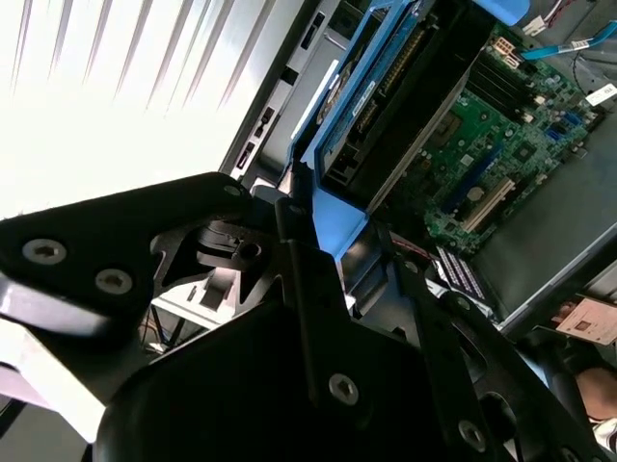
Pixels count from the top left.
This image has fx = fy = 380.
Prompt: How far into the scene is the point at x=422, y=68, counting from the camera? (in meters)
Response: I'd estimate 0.130 m.

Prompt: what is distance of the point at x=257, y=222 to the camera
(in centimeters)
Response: Its depth is about 10.9 cm.

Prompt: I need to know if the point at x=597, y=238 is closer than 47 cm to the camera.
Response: yes

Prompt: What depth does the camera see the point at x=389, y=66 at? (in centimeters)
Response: It's 13.3 cm away.

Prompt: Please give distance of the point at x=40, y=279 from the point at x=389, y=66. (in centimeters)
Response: Approximately 12.1 cm.

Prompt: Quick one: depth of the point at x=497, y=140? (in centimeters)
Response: 46.0 cm.

